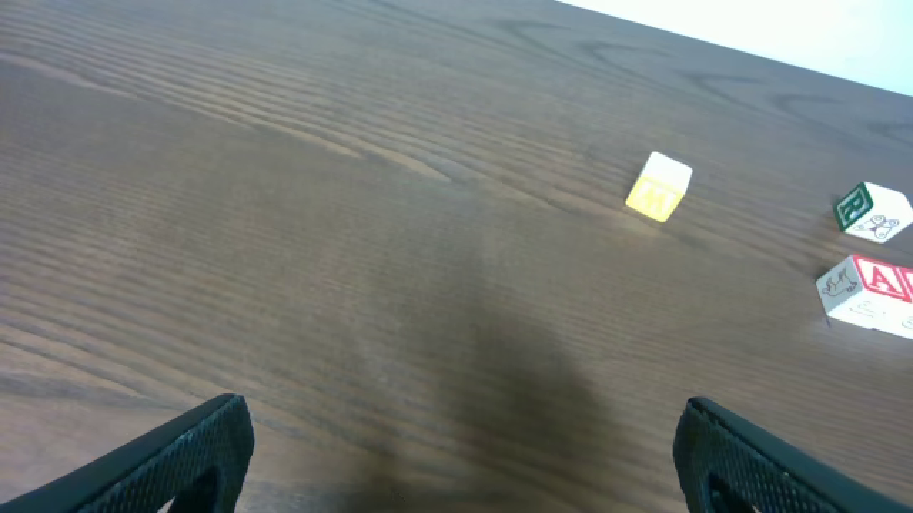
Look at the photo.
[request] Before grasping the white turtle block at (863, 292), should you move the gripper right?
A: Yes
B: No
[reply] A
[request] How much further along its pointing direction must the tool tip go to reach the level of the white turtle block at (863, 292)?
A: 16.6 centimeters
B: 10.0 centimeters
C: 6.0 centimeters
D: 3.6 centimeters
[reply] A
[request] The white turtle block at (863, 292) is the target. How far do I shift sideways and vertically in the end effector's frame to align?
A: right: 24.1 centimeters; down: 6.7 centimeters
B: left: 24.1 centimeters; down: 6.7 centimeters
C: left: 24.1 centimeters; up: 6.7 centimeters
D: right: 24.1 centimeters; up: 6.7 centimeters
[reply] A
